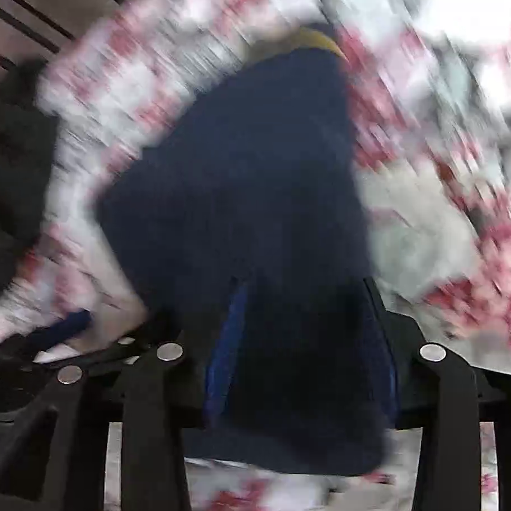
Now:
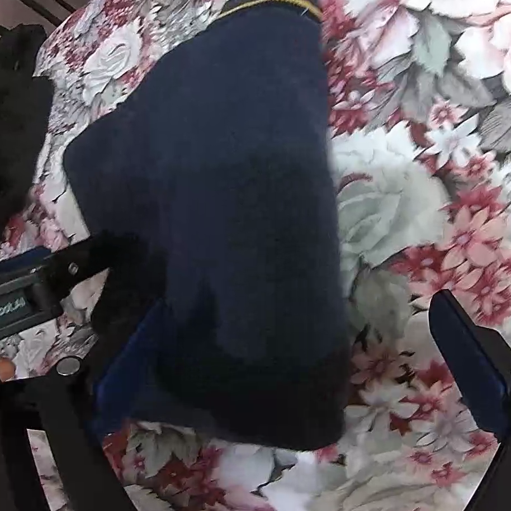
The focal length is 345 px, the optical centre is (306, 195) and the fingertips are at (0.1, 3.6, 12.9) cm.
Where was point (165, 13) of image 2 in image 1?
[177, 47]
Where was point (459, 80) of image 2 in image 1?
[480, 114]
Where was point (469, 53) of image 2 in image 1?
[488, 86]
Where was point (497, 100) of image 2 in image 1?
out of view
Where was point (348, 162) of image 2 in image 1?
[379, 201]
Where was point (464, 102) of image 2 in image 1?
[485, 136]
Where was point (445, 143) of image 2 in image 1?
[471, 178]
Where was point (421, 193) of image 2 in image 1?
[450, 229]
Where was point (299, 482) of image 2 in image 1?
[349, 504]
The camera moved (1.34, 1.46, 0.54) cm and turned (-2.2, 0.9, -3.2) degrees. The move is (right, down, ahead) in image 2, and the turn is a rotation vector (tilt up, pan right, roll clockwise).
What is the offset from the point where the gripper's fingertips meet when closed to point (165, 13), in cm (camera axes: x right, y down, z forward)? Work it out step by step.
Match in image 1: (177, 47)
Lens distortion: too large to triangulate
Depth by eye ≈ 25.8 cm
Right of the camera ≈ -12.5 cm
Down from the camera ≈ -16.2 cm
Offset = (right, down, depth) − fingertips = (-12.5, -16.2, 25.8) − (0.1, 3.6, 12.9) = (-12.6, -19.8, 12.9) cm
Between the fingers? no
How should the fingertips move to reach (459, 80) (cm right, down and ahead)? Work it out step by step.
Match in image 1: (480, 114)
Lens distortion: too large to triangulate
Depth by eye ≈ 15.1 cm
Right of the camera ≈ 7.6 cm
Down from the camera ≈ -5.6 cm
Offset = (right, down, depth) − fingertips = (7.6, -5.6, 15.1) − (0.1, 3.6, 12.9) = (7.5, -9.2, 2.2) cm
Between the fingers? no
